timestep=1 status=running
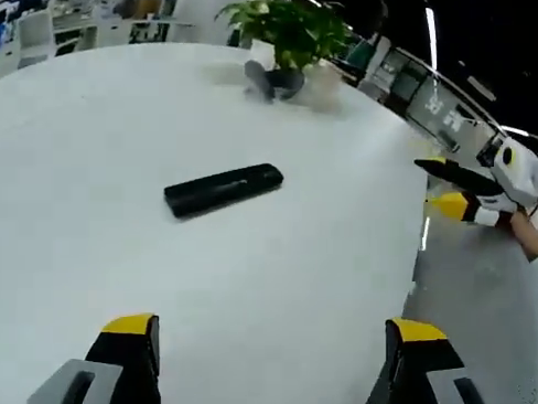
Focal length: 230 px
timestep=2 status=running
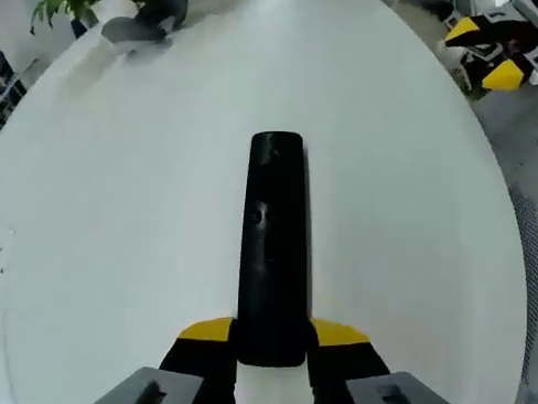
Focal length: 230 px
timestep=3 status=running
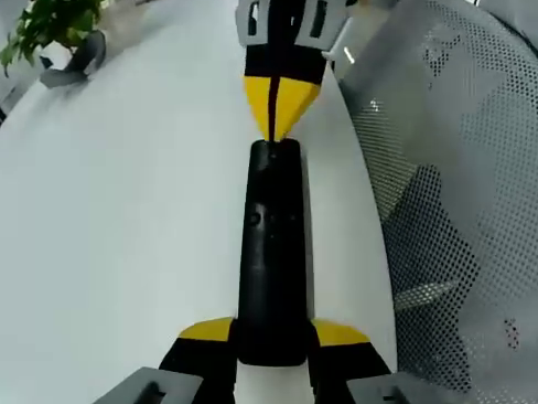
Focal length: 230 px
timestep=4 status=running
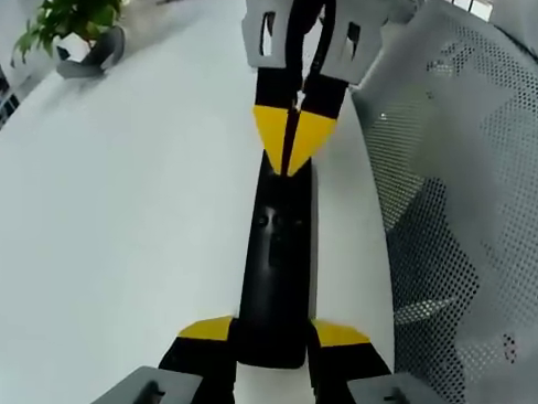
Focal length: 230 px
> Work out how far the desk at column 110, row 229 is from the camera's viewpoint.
about 162 millimetres
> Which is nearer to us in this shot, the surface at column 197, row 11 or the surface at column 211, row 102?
the surface at column 211, row 102
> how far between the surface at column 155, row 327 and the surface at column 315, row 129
about 158 millimetres
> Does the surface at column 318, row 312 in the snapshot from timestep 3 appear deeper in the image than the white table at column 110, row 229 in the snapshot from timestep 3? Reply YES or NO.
NO
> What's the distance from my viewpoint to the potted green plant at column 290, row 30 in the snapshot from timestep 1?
about 487 millimetres
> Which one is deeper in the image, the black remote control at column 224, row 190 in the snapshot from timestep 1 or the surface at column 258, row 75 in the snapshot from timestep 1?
the surface at column 258, row 75 in the snapshot from timestep 1
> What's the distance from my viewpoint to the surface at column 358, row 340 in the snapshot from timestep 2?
about 76 millimetres
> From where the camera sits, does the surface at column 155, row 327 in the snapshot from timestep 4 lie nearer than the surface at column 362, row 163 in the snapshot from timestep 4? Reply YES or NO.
YES
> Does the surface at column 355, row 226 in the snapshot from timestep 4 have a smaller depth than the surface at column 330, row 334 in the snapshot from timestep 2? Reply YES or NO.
NO
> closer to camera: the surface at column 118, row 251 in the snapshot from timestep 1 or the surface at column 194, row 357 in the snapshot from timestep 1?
the surface at column 194, row 357 in the snapshot from timestep 1
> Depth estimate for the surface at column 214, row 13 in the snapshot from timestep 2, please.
about 336 millimetres
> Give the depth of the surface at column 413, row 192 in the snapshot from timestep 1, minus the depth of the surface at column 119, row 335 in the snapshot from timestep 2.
350 millimetres
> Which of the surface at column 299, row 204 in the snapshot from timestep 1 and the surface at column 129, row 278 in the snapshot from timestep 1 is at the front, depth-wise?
the surface at column 129, row 278 in the snapshot from timestep 1
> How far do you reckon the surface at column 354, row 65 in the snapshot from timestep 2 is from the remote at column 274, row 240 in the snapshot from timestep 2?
about 227 millimetres
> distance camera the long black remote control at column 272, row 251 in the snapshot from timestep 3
about 125 millimetres
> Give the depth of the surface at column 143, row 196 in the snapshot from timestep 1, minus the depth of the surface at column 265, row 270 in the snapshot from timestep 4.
93 millimetres
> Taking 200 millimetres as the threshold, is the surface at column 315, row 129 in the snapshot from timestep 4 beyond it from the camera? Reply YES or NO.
NO
